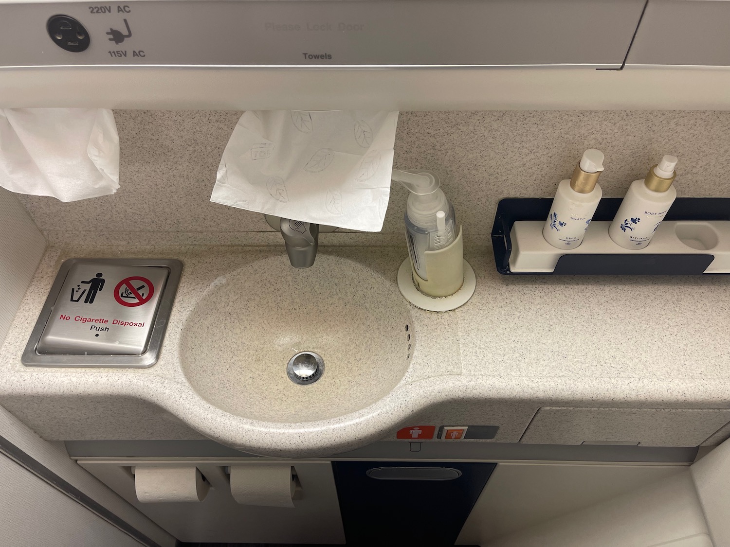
Looking at the picture, what's the actual width of the lotion bottle with gold cap seen at x=575, y=202? Reply in plain English.
Maybe 5.0 centimetres.
Width of the soap dispenser bottle seen at x=431, y=233 please. Reply in plain English.
It measures about 6.2 centimetres.
Determine the length of the toilet paper roll seen at x=169, y=484. Reply in plain English.
Around 11.4 centimetres long.
How long is the toilet paper dispenser? Reply in plain English.
around 25.1 centimetres
